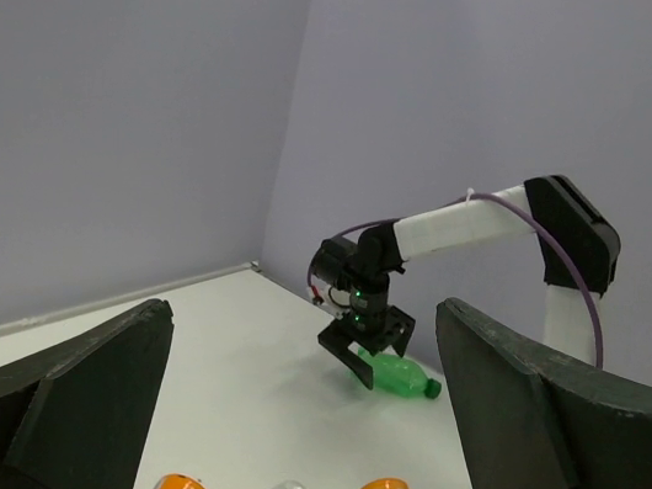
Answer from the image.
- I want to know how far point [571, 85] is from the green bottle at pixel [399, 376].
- 21.5 in.
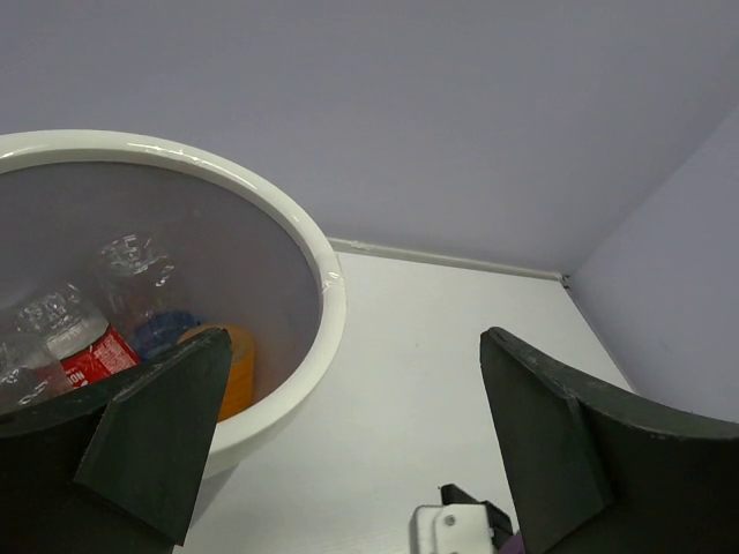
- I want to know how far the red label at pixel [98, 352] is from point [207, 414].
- 10.6 in.
